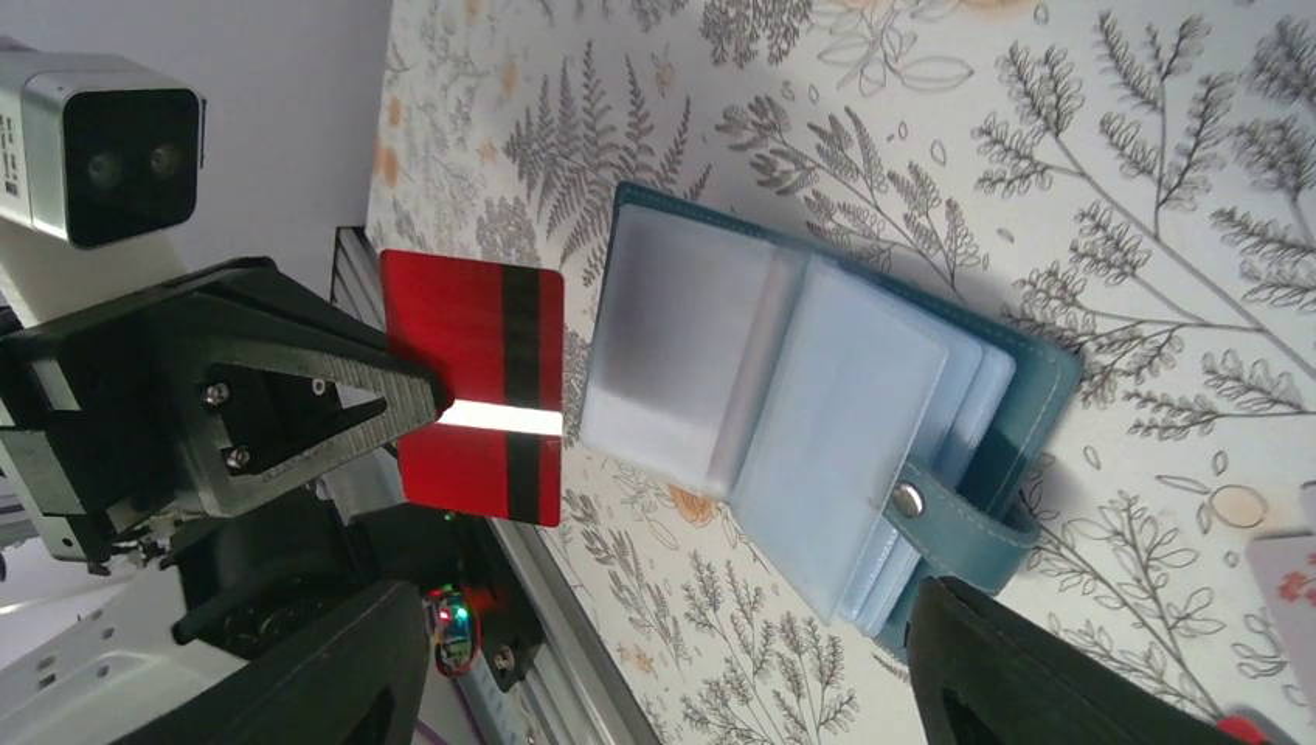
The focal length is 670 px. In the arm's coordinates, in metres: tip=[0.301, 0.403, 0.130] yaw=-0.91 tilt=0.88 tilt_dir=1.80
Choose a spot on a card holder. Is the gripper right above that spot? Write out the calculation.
Card holder: pixel (792, 387)
Spot straight below the gripper: (1012, 474)
Gap right in the image: about -0.061 m
Gap up in the image: about 0.019 m
Image right, in the arm's axes = (cos(yaw), sin(yaw)) = (cos(-0.91), sin(-0.91)) = (0.614, -0.790)
Image up, in the arm's axes = (-sin(yaw), cos(yaw)) = (0.790, 0.614)
Move = gap right * image right + gap up * image up = -0.061 * (0.614, -0.790) + 0.019 * (0.790, 0.614) = (-0.022, 0.060) m
Goal = tip + move = (0.301, 0.403) + (-0.022, 0.060) = (0.279, 0.463) m
Distance to move = sqrt((-0.022)^2 + 0.060^2) = 0.064 m
Lined up (within 0.02 m)? 0.064 >= 0.02, so no
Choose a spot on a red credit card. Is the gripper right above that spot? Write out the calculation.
Red credit card: pixel (472, 311)
Spot straight below the gripper: (1012, 474)
Gap right in the image: about -0.107 m
Gap up in the image: about 0.043 m
Image right, in the arm's axes = (cos(yaw), sin(yaw)) = (cos(-0.91), sin(-0.91)) = (0.614, -0.790)
Image up, in the arm's axes = (-sin(yaw), cos(yaw)) = (0.790, 0.614)
Move = gap right * image right + gap up * image up = -0.107 * (0.614, -0.790) + 0.043 * (0.790, 0.614) = (-0.032, 0.111) m
Goal = tip + move = (0.301, 0.403) + (-0.032, 0.111) = (0.269, 0.514) m
Distance to move = sqrt((-0.032)^2 + 0.111^2) = 0.116 m
Lined up (within 0.02 m)? 0.116 >= 0.02, so no
